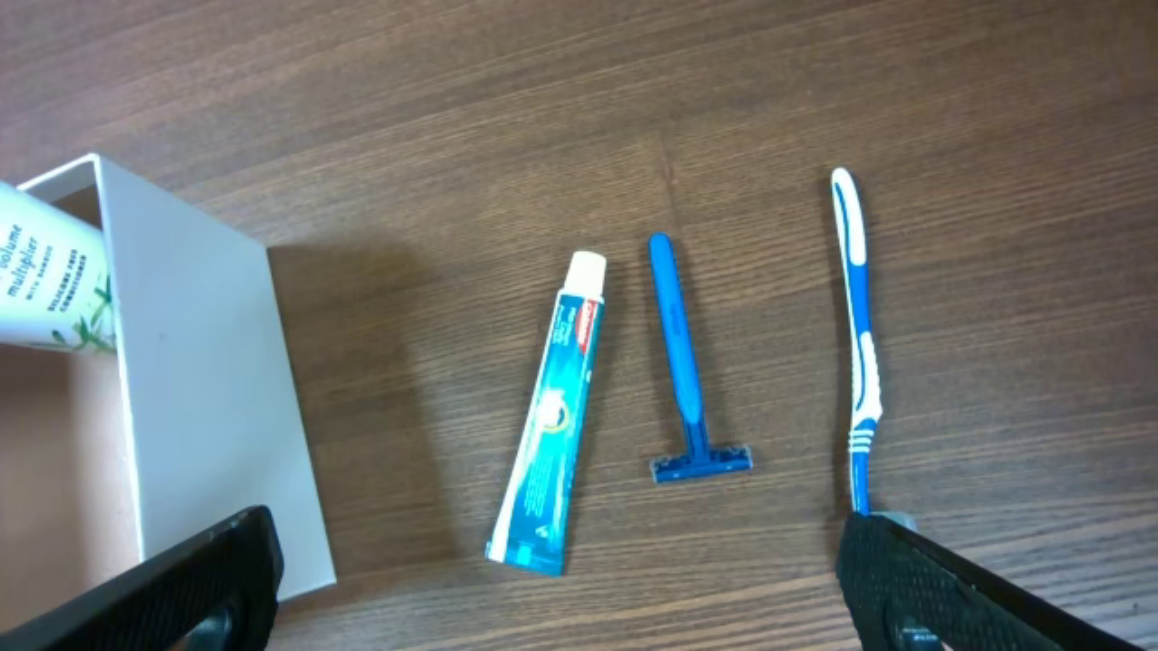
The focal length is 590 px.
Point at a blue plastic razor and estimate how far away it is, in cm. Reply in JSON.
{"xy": [706, 462], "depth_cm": 24.7}
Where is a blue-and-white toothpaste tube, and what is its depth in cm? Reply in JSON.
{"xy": [529, 539], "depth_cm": 25.6}
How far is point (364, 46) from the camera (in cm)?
35.1
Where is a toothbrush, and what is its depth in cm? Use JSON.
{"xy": [845, 201], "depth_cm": 26.7}
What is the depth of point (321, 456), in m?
0.292
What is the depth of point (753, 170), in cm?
28.9
